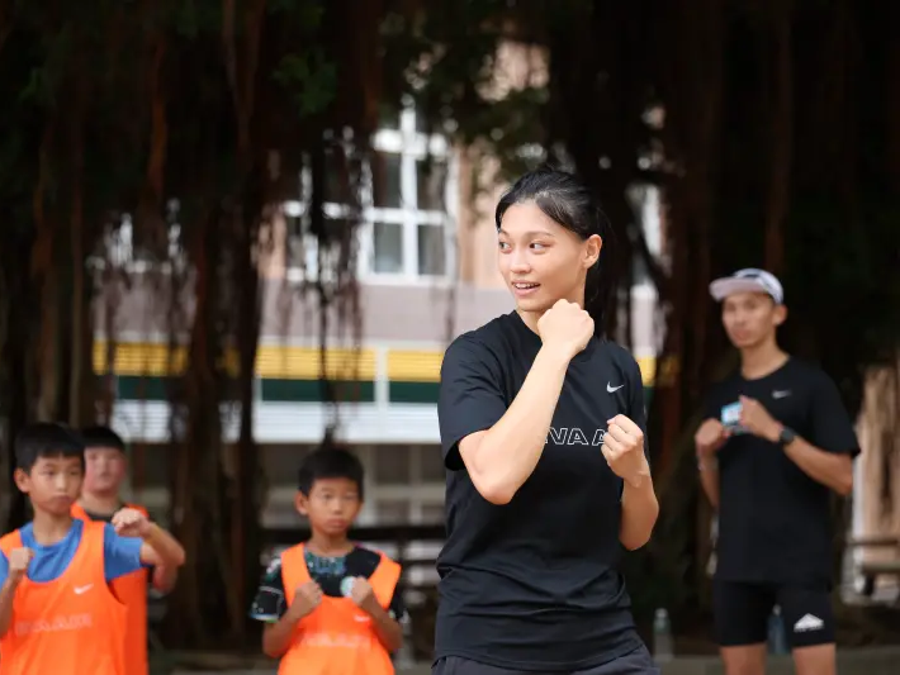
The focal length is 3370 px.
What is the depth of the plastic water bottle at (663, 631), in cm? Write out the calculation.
Edges: (661, 607), (663, 661)
True span ~ 26.6 cm
Span in the image = sqrt((663 - 661)**2 + (661 - 607)**2) = 54 px
Depth = focal length * true span / span in the image = 3370 * 26.6 / 54 = 1660.0 cm
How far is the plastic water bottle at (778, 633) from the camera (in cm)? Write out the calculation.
Edges: (774, 605), (785, 654)
True span ~ 25.0 cm
Span in the image = sqrt((785 - 774)**2 + (654 - 605)**2) = 50 px
Depth = focal length * true span / span in the image = 3370 * 25.0 / 50 = 1685.0 cm
